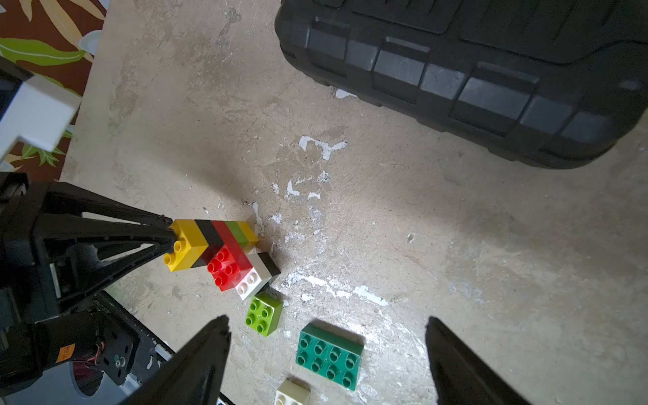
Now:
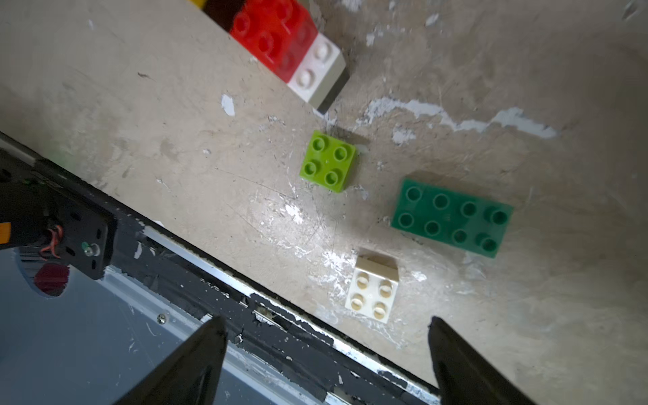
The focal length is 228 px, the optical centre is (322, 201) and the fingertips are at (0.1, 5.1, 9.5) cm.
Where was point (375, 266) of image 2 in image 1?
[293, 389]
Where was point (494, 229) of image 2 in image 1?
[350, 370]
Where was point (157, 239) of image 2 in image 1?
[163, 354]
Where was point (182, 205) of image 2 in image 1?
[180, 331]
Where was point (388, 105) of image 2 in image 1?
[298, 277]
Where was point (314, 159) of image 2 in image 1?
[252, 314]
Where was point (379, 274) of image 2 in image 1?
[292, 397]
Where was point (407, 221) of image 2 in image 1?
[301, 361]
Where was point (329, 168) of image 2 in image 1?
[259, 322]
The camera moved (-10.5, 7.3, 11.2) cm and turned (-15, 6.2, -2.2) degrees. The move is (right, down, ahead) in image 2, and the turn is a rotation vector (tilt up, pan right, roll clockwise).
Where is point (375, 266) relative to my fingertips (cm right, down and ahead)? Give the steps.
In image 1: (293, 389)
Lens distortion: small
Corrected for the turn = (293, 389) rotated by (15, -6.2, 2.2) degrees = (269, 306)
Disparity in x = 269 - 375 = -106 px
Pixels from centre = 269 - 322 = -53 px
Depth = (focal length × move right - pixels from centre × move ahead) / disparity = (228 × (-10.5) - (-53) × 11.2) / (-106) = (-2394 - (-593.6)) / (-106) = -1800.4 / (-106) = 17.0 cm
Right of the camera ≈ 4.0 cm
Down from the camera ≈ 4.5 cm
Offset = (right, down, depth) - fingertips = (4.0, 4.5, 17.0) - (0.1, 5.1, 9.5) = (3.9, -0.6, 7.5) cm
Between the fingers? no
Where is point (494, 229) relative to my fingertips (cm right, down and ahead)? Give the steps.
In image 1: (350, 370)
Lens distortion: small
Corrected for the turn = (350, 370) rotated by (15, -6.2, 2.2) degrees = (318, 291)
Disparity in x = 318 - 494 = -176 px
Pixels from centre = 318 - 322 = -4 px
Depth = (focal length × move right - pixels from centre × move ahead) / disparity = (228 × (-10.5) - (-4) × 11.2) / (-176) = (-2394 - (-44.8)) / (-176) = -2349.2 / (-176) = 13.3 cm
Right of the camera ≈ 10.1 cm
Down from the camera ≈ 1.5 cm
Offset = (right, down, depth) - fingertips = (10.1, 1.5, 13.3) - (0.1, 5.1, 9.5) = (10.0, -3.6, 3.8) cm
Between the fingers? no
